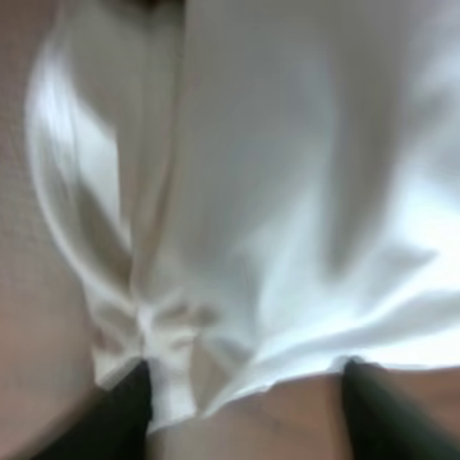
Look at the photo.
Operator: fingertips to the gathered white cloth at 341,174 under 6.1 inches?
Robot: Yes
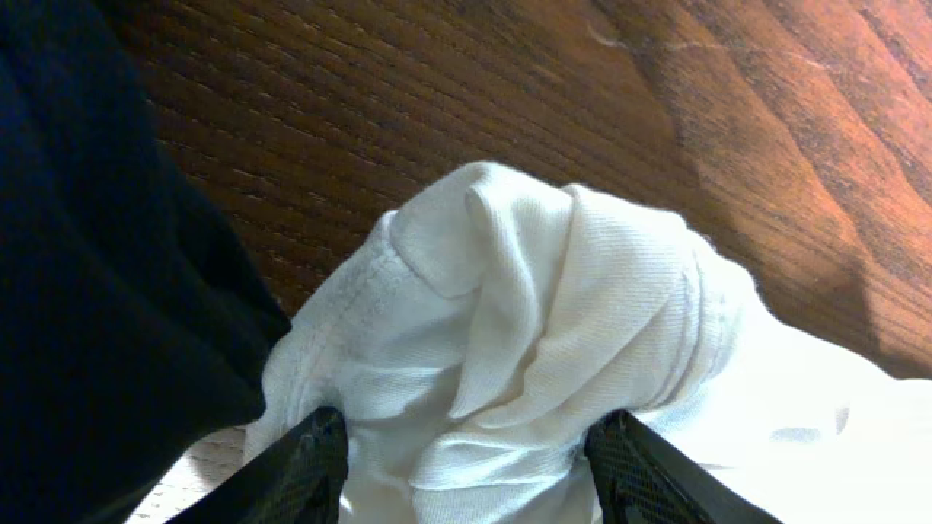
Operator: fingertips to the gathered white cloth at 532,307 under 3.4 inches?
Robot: Yes
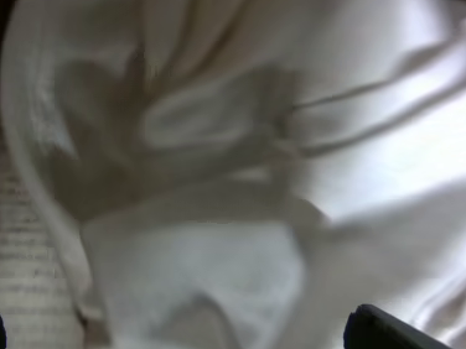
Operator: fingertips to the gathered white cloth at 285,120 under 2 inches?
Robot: No
